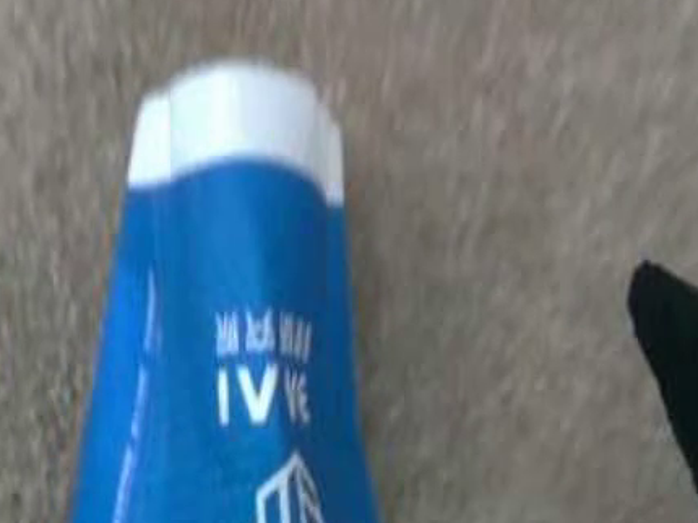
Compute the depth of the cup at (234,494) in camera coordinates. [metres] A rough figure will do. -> about 0.13 metres
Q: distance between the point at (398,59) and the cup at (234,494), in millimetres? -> about 95 millimetres
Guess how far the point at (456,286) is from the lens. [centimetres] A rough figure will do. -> about 18 centimetres
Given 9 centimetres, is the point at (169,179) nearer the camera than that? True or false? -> false
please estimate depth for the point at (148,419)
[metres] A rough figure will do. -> about 0.15 metres
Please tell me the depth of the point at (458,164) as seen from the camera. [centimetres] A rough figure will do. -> about 19 centimetres
